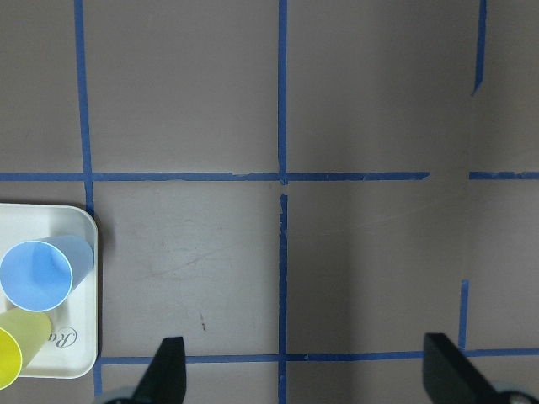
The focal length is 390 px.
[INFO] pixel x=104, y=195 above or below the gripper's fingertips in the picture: above
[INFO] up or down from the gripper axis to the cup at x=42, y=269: down
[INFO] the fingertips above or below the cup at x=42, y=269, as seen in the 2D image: below
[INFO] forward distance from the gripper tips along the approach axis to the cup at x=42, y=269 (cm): 30
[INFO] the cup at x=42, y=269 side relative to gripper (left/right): left
